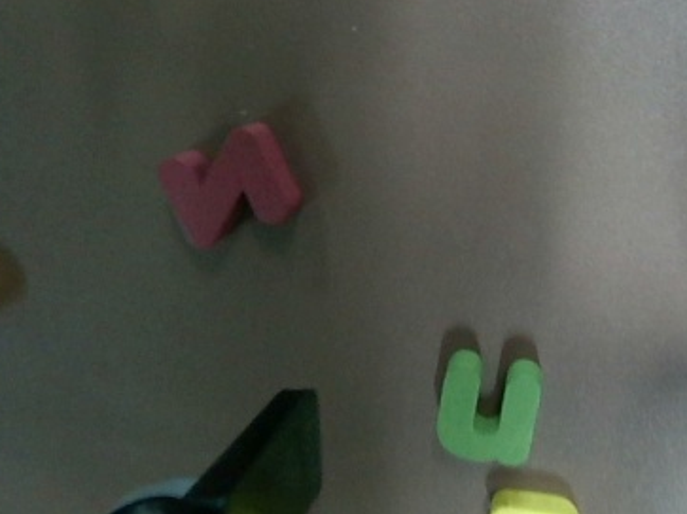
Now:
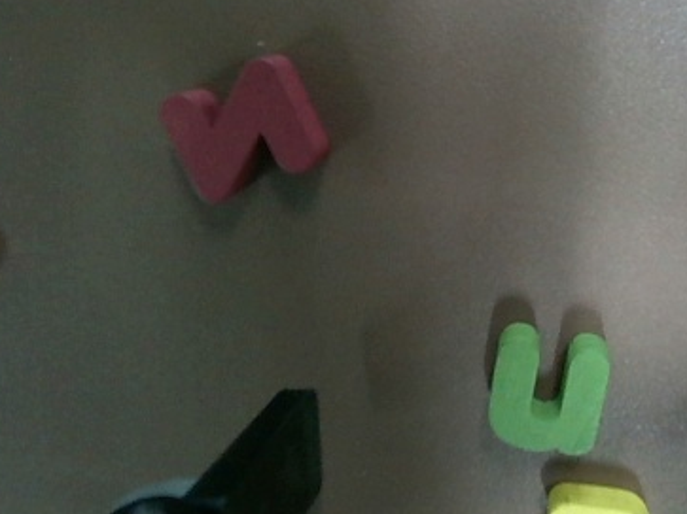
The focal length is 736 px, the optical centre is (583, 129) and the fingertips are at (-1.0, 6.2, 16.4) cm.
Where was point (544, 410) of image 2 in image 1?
[486, 425]
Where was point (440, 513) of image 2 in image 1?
out of view
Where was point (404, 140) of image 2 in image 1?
[366, 194]
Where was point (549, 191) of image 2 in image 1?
[493, 237]
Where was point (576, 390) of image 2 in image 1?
[512, 408]
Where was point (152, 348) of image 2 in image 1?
[148, 371]
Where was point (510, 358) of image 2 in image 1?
[455, 380]
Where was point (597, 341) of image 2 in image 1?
[532, 366]
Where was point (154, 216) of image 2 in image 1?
[151, 258]
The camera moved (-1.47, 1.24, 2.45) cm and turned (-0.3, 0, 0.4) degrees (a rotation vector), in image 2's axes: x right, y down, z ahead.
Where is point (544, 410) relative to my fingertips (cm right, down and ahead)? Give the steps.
In image 1: (486, 425)
Lens distortion: small
Corrected for the turn = (486, 425) rotated by (0.3, 0, -0.4) degrees = (488, 421)
Shift in x = 488 - 544 = -56 px
Pixels from centre = 488 - 583 = -95 px
Depth = (focal length * move right - pixels from centre * move ahead) / shift = (736 * (-1.47) - (-95) * 2.45) / (-56) = (-1081.92 - (-232.75)) / (-56) = -849.17 / (-56) = 15.2 cm
Right of the camera = (x - centre x) * depth / focal length = (544 - 583) * 15.2 / 736 = -0.8 cm
Down from the camera = (y - centre y) * depth / focal length = (410 - 129) * 15.2 / 736 = 5.8 cm
Offset = (right, down, depth) - fingertips = (-0.8, 5.8, 15.2) - (-1.0, 6.2, 16.4) = (0.2, -0.4, -1.2) cm
Would the fingertips close on that exact spot? yes
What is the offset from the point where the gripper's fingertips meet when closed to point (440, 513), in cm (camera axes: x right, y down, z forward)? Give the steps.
In image 1: out of view, so can't triangulate
Depth by eye: about 16.3 cm
Right of the camera = (x - centre x) * depth / focal length = (440 - 583) * 16.3 / 736 = -3.2 cm
Down from the camera = (y - centre y) * depth / focal length = (513 - 129) * 16.3 / 736 = 8.5 cm
Offset = (right, down, depth) - fingertips = (-3.2, 8.5, 16.3) - (-1.0, 6.2, 16.4) = (-2.2, 2.3, -0.1) cm
Would the fingertips close on that exact spot? no
